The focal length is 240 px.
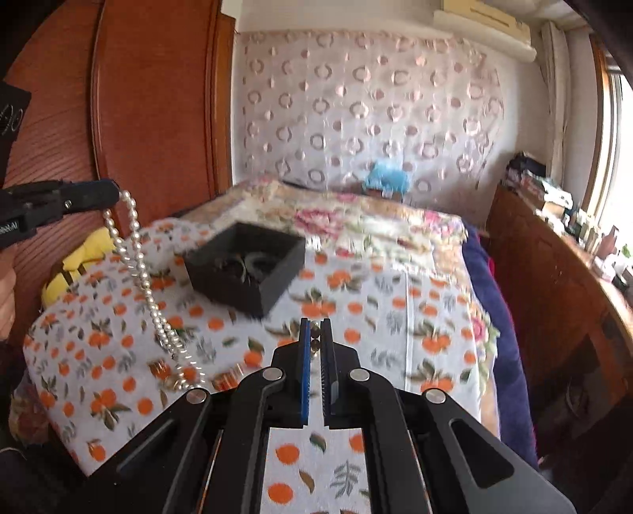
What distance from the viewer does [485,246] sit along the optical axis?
168.8 centimetres

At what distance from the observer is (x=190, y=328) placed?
0.896ft

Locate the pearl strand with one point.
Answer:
(146, 285)

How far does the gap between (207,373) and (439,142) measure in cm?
207.8

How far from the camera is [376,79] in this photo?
1458mm

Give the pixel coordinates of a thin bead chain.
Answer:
[315,340]

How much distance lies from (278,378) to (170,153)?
1.257 m

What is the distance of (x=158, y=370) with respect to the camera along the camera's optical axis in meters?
0.219

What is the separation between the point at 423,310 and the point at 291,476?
0.895ft

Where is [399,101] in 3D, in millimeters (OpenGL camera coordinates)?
(668, 1304, -1519)

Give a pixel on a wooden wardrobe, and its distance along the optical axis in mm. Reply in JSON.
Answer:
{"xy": [158, 99], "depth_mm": 729}

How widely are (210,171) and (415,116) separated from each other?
1.568 metres

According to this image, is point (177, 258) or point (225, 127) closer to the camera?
point (177, 258)

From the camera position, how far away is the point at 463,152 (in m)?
1.540

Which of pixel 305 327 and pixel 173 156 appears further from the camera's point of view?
pixel 173 156

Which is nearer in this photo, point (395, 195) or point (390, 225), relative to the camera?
point (390, 225)

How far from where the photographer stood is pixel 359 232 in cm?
109.1

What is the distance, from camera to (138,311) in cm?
28.1

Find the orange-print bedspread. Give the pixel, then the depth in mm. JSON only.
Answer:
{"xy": [396, 316], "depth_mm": 313}

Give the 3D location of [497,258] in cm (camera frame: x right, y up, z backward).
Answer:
(140.6, 6.6, -149.3)

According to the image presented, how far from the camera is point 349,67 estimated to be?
1.452 m
